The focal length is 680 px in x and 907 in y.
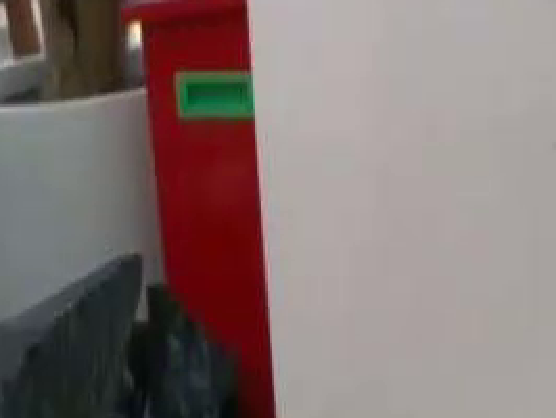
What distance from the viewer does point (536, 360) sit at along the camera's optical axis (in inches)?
24.48

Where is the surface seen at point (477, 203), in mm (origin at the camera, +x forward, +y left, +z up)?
(601, -181, 3)

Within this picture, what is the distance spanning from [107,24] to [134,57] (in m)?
0.050

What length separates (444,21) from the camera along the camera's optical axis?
1.886 ft

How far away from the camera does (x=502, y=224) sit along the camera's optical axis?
0.600m

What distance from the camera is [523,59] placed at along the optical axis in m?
0.565

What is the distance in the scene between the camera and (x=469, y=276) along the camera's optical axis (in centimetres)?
61.8

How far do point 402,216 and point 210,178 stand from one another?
25.9 centimetres

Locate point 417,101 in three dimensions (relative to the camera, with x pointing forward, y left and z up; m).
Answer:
(0.594, -0.123, 0.070)

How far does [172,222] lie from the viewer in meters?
0.816

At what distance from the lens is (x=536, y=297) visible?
1.994 ft

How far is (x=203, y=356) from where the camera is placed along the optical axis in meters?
0.767

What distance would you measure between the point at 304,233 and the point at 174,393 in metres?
0.213

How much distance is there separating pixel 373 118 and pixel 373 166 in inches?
1.30

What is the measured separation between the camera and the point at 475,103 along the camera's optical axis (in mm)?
583

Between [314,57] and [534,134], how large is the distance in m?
0.199

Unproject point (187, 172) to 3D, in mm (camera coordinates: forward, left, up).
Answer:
(800, 102, 30)

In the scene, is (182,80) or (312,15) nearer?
(312,15)

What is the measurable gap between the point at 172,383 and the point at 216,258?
0.124 metres
